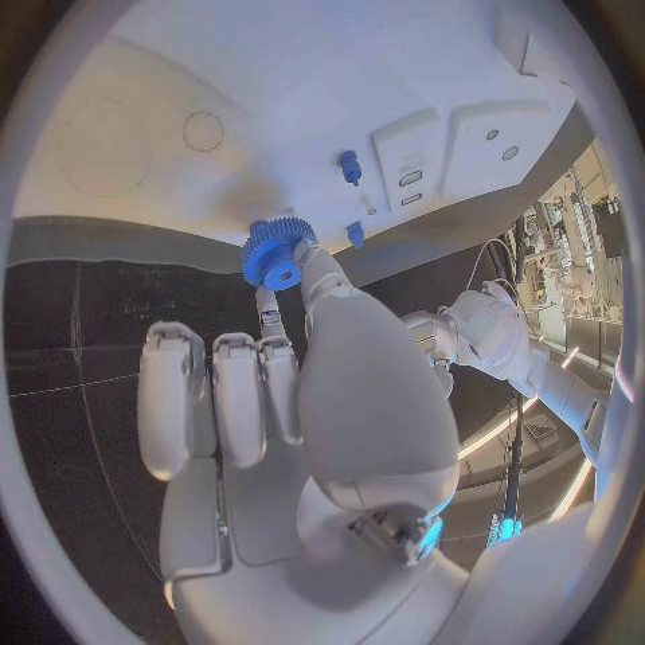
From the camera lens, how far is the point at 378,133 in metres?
0.098

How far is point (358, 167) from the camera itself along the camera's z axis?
0.116 m

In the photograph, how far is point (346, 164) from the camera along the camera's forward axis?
0.117m

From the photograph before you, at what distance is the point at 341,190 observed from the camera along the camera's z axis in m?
0.158

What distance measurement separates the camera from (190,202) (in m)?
0.111

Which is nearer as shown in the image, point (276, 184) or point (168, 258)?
point (276, 184)

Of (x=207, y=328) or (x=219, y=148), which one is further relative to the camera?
(x=207, y=328)

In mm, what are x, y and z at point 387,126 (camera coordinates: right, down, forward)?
(50, -109, 93)

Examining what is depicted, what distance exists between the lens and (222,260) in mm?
221

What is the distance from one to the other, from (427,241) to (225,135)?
0.420m

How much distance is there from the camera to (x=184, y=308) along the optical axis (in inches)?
23.78

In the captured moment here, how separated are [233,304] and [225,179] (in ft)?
2.408

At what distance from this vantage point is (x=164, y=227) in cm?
12.0

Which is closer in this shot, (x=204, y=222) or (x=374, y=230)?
(x=204, y=222)

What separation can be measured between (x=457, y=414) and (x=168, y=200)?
1.470 m

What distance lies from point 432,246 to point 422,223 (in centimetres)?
18.2

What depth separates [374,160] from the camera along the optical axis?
12.5 centimetres

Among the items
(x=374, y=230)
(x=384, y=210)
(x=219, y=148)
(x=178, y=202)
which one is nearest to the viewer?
(x=219, y=148)

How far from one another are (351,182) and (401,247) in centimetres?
30.2

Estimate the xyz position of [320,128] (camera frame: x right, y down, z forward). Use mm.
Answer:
(3, -99, 91)

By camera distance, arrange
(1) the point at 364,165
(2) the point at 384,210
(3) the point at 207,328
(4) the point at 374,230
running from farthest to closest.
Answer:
(3) the point at 207,328 > (4) the point at 374,230 > (2) the point at 384,210 > (1) the point at 364,165

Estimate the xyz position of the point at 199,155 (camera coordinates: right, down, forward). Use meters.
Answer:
(-0.072, -0.083, 0.080)

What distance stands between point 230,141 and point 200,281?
0.723 metres
